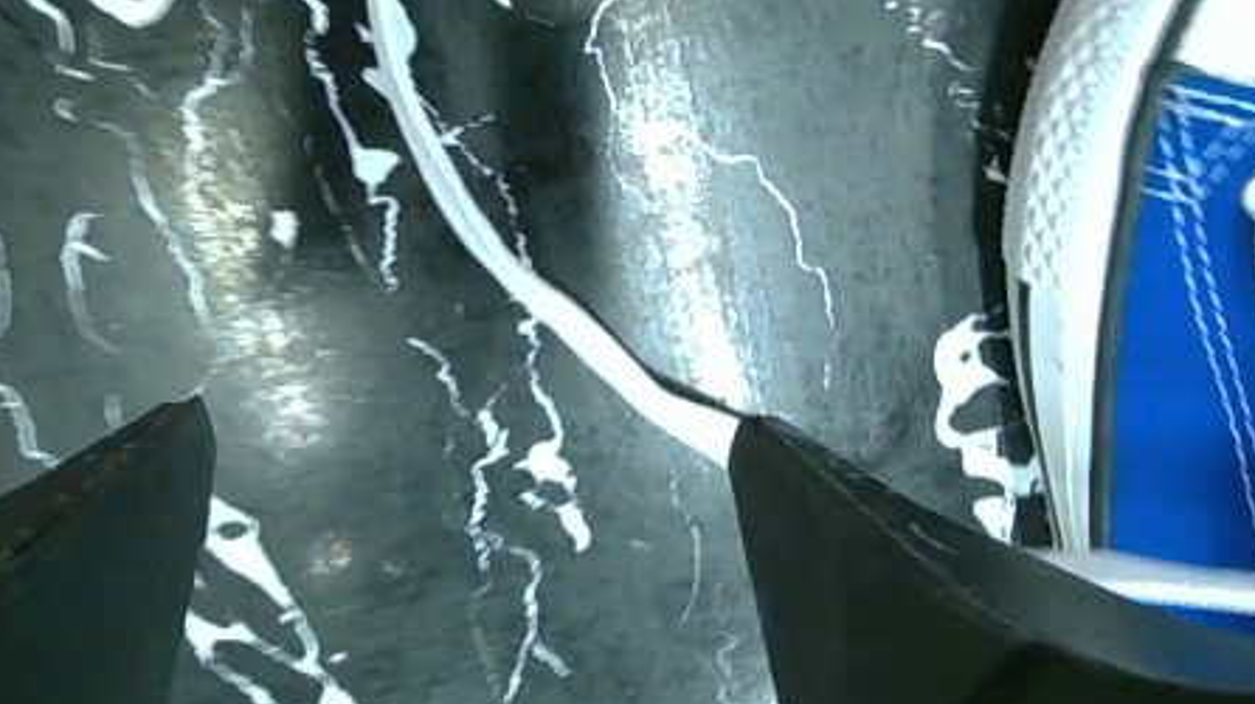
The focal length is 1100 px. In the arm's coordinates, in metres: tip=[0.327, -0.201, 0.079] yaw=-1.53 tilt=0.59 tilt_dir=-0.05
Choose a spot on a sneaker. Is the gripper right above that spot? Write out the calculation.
Sneaker: pixel (1197, 204)
Where the gripper would land: (459, 304)
Error right in the image ≈ 0.119 m
Error up in the image ≈ 0.027 m
Image right, in the arm's axes = (cos(yaw), sin(yaw)) = (cos(-1.53), sin(-1.53)) = (0.041, -0.999)
Image up, in the arm's axes = (-sin(yaw), cos(yaw)) = (0.999, 0.041)
Move = error right · image right + error up · image up = 0.119 · (0.041, -0.999) + 0.027 · (0.999, 0.041) = (0.032, -0.118) m
New position = tip + move = (0.327, -0.201) + (0.032, -0.118) = (0.359, -0.319) m
Distance to move = √(0.032² + (-0.118)²) = 0.122 m
Lined up (within 0.02 m)? 0.122 ≥ 0.02, so no
